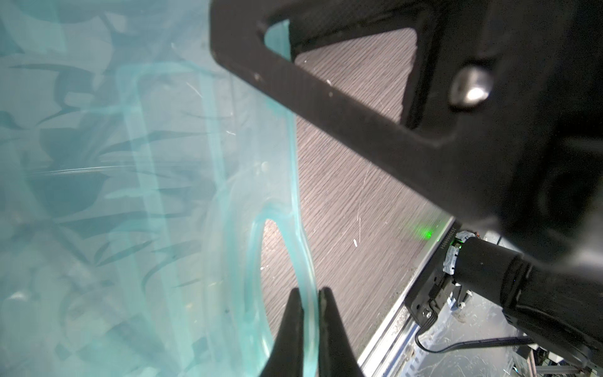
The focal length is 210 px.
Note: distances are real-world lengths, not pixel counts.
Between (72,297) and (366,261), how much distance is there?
0.710 ft

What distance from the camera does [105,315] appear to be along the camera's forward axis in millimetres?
121

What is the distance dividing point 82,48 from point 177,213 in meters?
0.09

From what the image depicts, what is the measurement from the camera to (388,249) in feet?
0.77

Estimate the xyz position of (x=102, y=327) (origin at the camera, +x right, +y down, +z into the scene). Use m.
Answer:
(-0.116, 0.078, 0.121)

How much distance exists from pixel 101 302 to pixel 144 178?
7.0 cm

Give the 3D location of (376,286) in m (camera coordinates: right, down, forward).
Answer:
(0.080, 0.107, 0.233)

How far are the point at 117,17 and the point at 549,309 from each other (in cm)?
36.3

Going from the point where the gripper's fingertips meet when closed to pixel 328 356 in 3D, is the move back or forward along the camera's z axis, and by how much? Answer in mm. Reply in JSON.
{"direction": "back", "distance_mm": 42}

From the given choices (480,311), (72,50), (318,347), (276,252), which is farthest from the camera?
(480,311)

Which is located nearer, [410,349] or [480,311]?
[410,349]

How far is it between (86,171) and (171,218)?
4.5 centimetres

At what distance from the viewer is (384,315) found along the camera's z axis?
0.813 ft

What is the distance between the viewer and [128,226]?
0.395 feet

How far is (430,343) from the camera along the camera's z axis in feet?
0.99

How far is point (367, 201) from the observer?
0.21m

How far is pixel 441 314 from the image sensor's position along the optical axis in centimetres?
30.5

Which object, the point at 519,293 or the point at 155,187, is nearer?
the point at 155,187

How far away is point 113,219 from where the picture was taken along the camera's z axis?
11.7 cm

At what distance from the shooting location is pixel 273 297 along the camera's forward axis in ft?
0.55

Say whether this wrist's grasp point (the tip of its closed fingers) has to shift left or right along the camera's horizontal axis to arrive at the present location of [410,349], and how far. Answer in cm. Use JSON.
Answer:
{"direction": "right", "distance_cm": 14.2}

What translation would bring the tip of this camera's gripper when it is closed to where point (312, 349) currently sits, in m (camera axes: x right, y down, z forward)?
(0.002, -0.002, -0.030)

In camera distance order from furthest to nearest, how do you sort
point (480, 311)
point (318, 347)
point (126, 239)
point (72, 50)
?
point (480, 311) > point (126, 239) > point (72, 50) > point (318, 347)

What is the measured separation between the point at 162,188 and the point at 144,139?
27 millimetres

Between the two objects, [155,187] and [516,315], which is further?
[516,315]

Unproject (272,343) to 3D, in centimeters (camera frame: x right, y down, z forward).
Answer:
(-2.5, 11.9, 16.7)

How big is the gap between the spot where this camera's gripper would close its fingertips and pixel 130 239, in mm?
106
